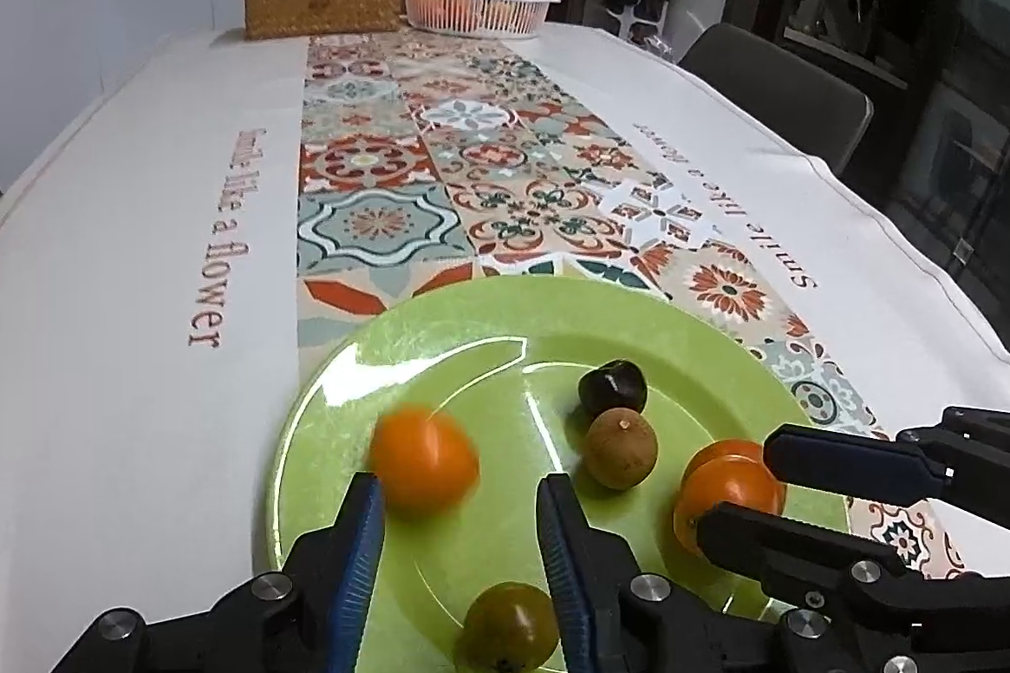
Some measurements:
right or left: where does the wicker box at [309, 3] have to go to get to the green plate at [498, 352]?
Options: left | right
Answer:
right
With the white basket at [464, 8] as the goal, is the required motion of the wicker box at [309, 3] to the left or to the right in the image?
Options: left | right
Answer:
right
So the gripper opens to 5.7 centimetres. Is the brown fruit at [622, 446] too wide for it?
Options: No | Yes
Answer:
No
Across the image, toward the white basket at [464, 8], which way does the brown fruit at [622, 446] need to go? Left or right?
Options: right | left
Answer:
left
